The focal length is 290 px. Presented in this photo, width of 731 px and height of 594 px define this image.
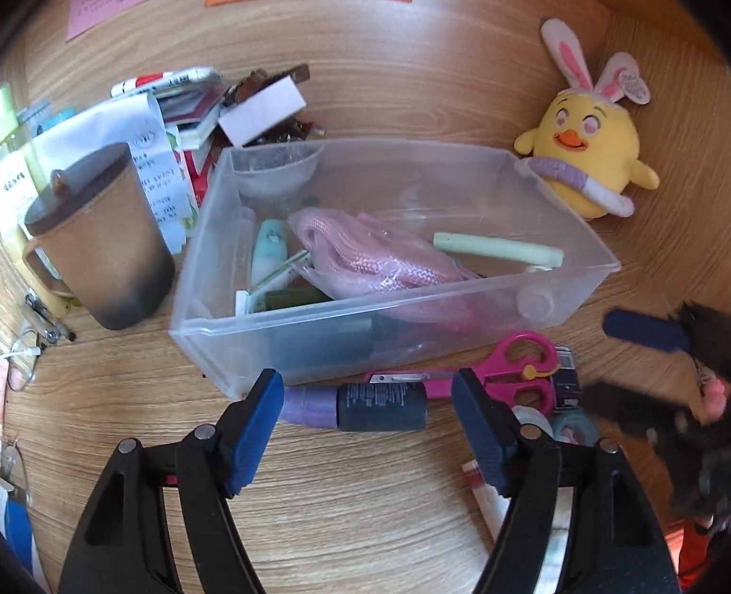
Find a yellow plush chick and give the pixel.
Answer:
(590, 158)

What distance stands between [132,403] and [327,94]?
1.091 ft

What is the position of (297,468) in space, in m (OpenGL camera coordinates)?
(-0.036, -0.089, -0.131)

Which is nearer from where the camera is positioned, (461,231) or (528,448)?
(528,448)

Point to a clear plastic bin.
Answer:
[464, 291]

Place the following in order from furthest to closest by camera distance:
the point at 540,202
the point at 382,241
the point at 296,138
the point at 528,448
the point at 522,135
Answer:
1. the point at 522,135
2. the point at 296,138
3. the point at 540,202
4. the point at 382,241
5. the point at 528,448

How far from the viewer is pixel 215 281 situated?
0.134 m

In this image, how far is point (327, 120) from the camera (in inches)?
11.17

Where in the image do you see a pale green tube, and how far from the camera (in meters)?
(497, 250), 0.210 meters

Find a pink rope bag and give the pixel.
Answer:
(374, 258)

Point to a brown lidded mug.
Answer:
(102, 238)

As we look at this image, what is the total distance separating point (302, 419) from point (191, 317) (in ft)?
0.242

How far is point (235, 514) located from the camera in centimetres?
10.9

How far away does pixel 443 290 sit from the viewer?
115 millimetres

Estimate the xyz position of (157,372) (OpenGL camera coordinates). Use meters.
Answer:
(-0.138, -0.049, -0.153)

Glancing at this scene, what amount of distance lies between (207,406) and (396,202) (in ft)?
0.758

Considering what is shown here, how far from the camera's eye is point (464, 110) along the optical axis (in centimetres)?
30.4

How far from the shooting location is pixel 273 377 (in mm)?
102

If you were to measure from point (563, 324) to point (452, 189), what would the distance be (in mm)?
163

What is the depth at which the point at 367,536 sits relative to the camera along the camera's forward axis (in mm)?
110

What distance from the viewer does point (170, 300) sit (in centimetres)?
18.9

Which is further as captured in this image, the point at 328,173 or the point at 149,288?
the point at 328,173
